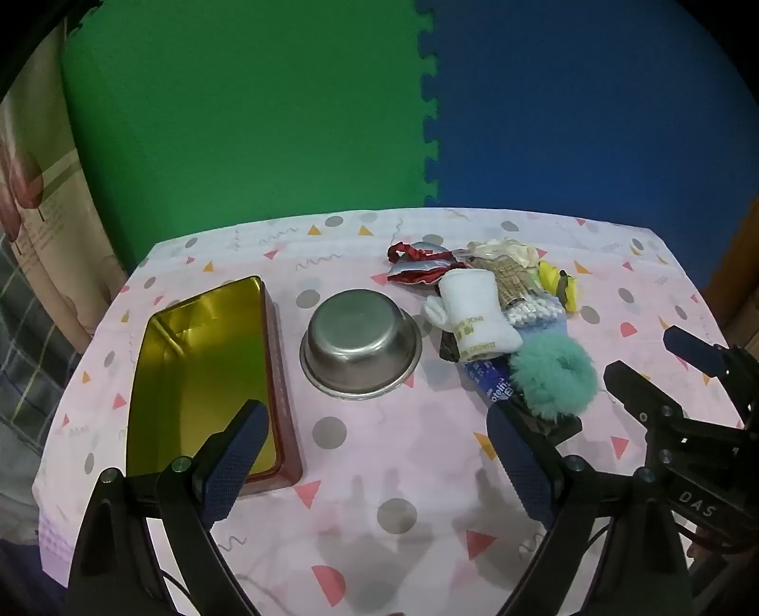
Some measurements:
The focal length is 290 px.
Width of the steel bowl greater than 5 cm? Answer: yes
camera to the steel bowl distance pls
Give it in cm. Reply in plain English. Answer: Around 25.9 cm.
